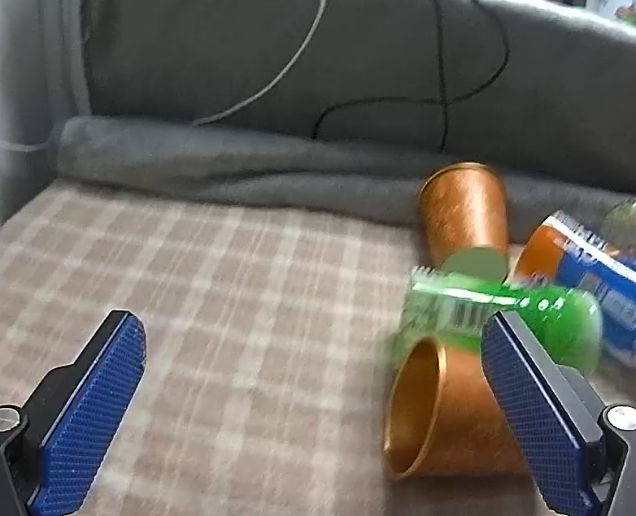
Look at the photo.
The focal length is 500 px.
Q1. Looking at this photo, what's the depth of the spot at <352, 277>?
A1. About 14.0 inches.

Q2. Point to an orange paper cup.
A2. <442, 418>

